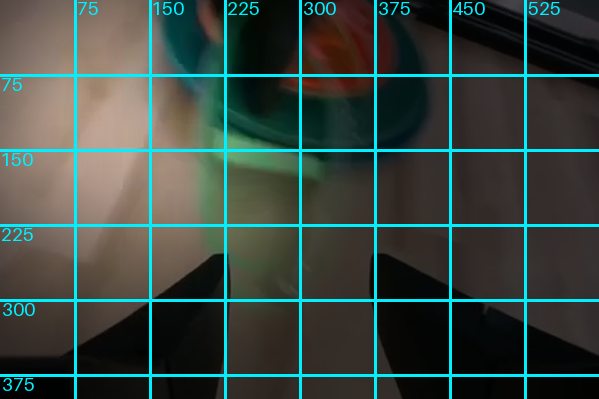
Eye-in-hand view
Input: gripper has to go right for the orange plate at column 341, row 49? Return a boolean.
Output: true
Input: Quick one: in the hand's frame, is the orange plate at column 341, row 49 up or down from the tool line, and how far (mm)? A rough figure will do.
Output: 46 up
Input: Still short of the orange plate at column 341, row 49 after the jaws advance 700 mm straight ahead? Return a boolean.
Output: false
